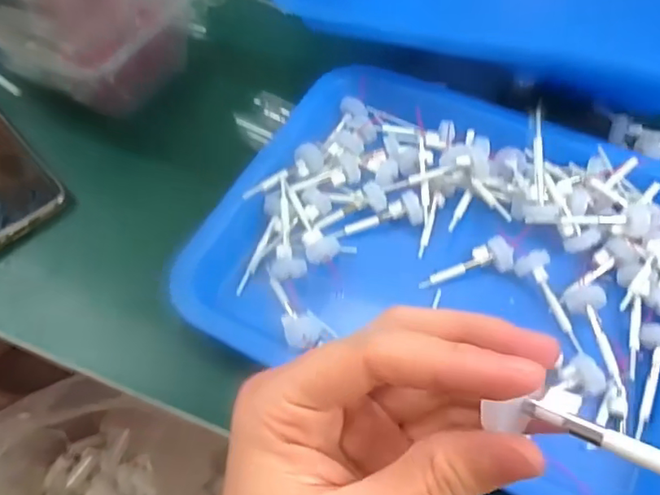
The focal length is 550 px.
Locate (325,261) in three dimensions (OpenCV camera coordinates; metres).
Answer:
(-0.002, 0.009, 0.335)

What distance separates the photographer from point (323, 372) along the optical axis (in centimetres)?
14.7

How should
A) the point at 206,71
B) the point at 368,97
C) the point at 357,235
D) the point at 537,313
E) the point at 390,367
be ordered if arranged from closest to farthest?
the point at 390,367 → the point at 537,313 → the point at 357,235 → the point at 368,97 → the point at 206,71

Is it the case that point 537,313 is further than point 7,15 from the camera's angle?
No

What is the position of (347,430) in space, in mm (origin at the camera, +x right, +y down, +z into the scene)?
(6, 57, 173)

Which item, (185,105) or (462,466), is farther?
(185,105)

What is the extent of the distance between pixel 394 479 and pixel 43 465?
30.78 inches

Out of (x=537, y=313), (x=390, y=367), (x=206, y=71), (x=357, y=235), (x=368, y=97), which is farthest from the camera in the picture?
(x=206, y=71)

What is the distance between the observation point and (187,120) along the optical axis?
46.0 cm

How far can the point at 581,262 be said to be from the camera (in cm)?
32.4

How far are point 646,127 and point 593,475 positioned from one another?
9.22 inches

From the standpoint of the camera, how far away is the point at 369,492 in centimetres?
14.3

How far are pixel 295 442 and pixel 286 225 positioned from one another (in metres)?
0.195

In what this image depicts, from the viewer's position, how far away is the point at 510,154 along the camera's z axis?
0.353 m

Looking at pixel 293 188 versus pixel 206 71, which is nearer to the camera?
pixel 293 188

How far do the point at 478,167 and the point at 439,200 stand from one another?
0.113 feet

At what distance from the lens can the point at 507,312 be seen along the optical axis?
1.040 ft

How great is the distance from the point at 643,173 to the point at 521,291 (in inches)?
4.49

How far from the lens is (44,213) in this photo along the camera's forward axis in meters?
0.364

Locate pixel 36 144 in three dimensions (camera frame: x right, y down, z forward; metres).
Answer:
(-0.215, -0.075, 0.409)

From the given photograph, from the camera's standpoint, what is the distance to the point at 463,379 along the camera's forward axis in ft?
0.437

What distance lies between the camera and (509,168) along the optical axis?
1.141 ft

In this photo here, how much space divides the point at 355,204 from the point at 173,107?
190mm
